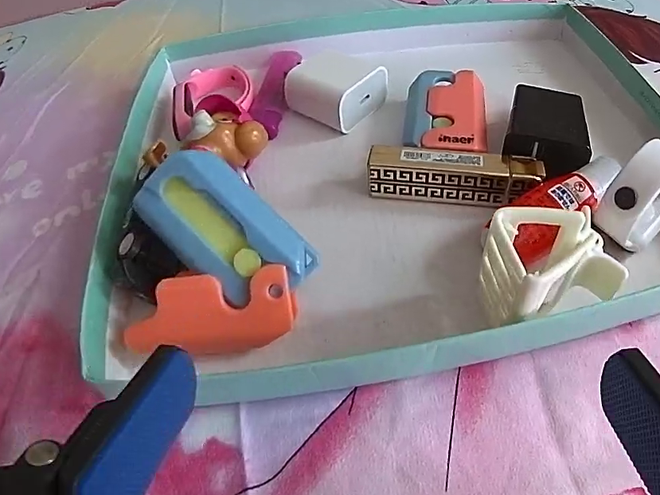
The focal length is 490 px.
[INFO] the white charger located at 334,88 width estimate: 5 centimeters
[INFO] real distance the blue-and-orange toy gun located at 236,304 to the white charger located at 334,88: 13 centimeters
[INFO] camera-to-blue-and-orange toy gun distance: 17 centimeters
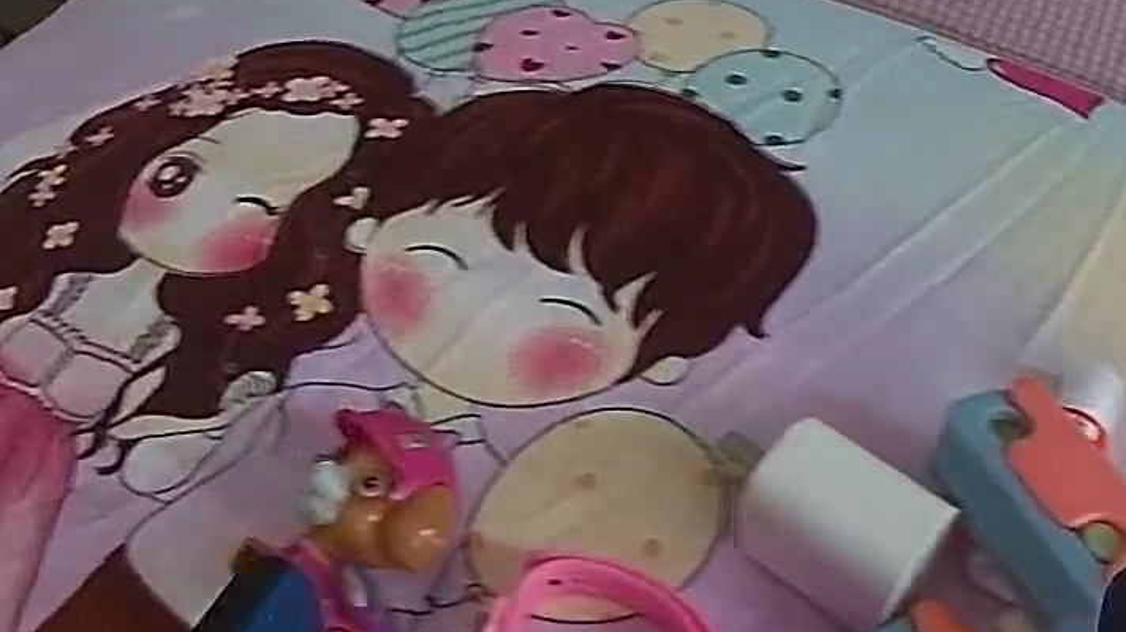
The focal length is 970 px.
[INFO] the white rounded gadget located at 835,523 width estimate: 4 centimeters
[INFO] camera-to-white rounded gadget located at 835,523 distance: 21 centimeters
